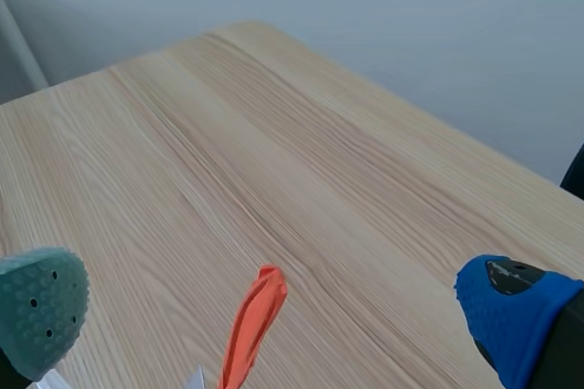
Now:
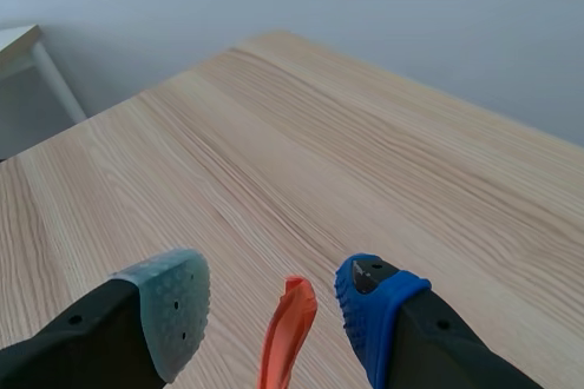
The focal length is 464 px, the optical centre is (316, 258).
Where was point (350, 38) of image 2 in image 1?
[326, 37]
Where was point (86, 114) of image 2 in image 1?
[47, 79]
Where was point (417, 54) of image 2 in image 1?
[388, 61]
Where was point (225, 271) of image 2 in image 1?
[187, 254]
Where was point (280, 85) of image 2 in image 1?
[254, 76]
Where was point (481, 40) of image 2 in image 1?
[450, 56]
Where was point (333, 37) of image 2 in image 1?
[309, 33]
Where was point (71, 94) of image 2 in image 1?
[32, 56]
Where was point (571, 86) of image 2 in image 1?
[527, 110]
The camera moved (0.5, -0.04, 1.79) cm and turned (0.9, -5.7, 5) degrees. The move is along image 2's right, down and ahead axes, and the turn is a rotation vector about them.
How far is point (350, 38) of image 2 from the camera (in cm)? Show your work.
Match in image 1: (326, 37)
Lens distortion: small
With the camera's turn undone = (326, 37) rotated by (-0.9, 5.7, -5) degrees = (353, 43)
Parallax in y = 43 - 38 = 5 px, too small to triangulate
Estimated depth ≈ 85.0 cm
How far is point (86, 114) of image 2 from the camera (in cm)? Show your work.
Match in image 1: (47, 79)
Lens distortion: small
With the camera's turn undone = (47, 79) rotated by (-0.9, 5.7, -5) degrees = (94, 117)
Parallax in x = 94 - 86 = 8 px, too small to triangulate
Estimated depth ≈ 115.2 cm
